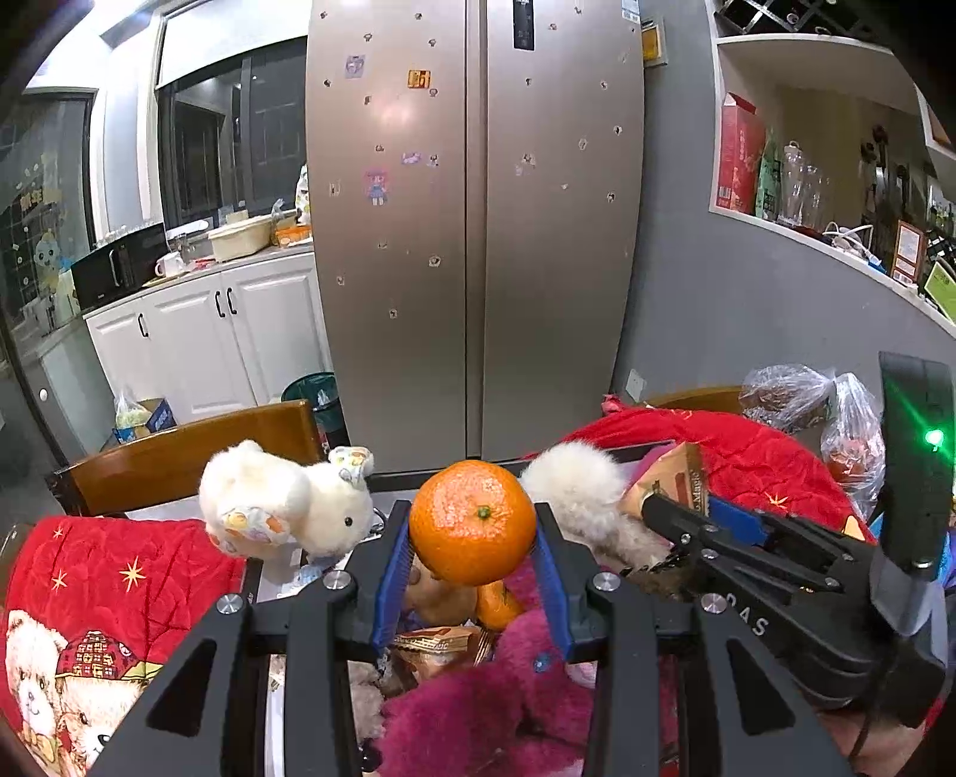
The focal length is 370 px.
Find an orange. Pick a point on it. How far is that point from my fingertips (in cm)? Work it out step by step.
Where the fingertips would meet: at (469, 508), depth: about 13.1 cm
Orange: at (472, 522), depth: about 9.4 cm
Forward = object depth - fingertip depth = 9.4 - 13.1 = -3.7 cm
Right of the fingertips: about 0.1 cm
Down from the fingertips: about -0.6 cm
Total distance = sqrt(forward^2 + right^2 + down^2) = sqrt((-3.7)^2 + 0.1^2 + (-0.6)^2) = 3.7 cm
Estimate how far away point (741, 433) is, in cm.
31.9
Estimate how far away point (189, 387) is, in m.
1.31
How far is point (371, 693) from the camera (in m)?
0.10
